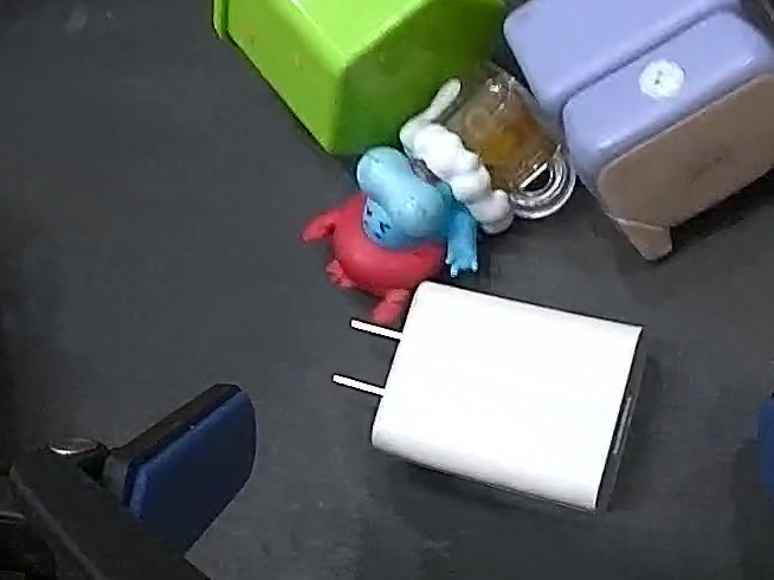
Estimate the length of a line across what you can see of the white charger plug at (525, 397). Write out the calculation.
Real size: about 4.6 cm
Opposite edges: (390, 365), (627, 422)
Size in pixels = sqrt((627 - 390)^2 + (422 - 365)^2) = 244 px
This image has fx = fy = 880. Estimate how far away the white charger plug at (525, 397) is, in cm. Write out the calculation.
Depth = focal length * real size / size in pixels = 880 * 4.6 / 244 = 16.6 cm
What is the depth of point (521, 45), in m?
0.167
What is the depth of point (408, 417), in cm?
16.0
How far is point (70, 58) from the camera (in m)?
0.242
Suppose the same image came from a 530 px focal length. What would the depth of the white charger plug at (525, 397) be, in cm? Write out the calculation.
Depth = focal length * real size / size in pixels = 530 * 4.6 / 244 = 10.0 cm
